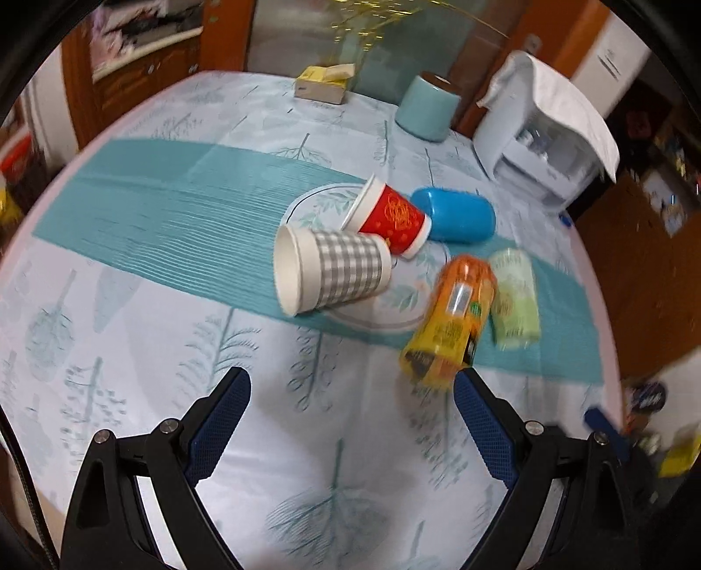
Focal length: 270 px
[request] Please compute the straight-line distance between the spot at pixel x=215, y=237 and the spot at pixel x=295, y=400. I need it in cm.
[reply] 17.8
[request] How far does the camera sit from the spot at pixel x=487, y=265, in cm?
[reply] 24.5
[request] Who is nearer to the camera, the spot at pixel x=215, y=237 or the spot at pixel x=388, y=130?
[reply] spot at pixel x=215, y=237
